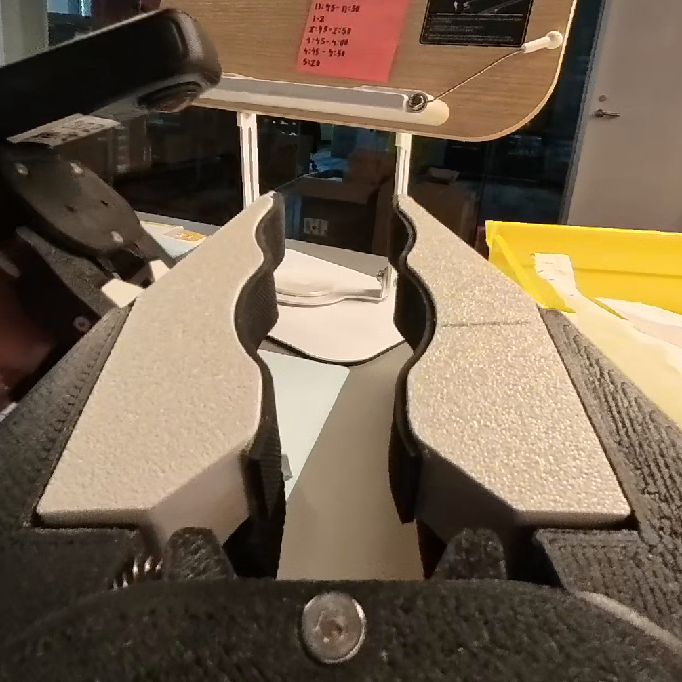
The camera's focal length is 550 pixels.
how far apart the point at (373, 459) and the point at (494, 201)
Give it in centimeters. 397.9
Estimate how far from the lens the point at (494, 201) is. Give it in centimeters. 392.2
How far does the camera sit from the point at (138, 171)? Give it in centimeters. 405.9
What's the camera's distance to the point at (400, 157)? Give it in centimeters. 38.9
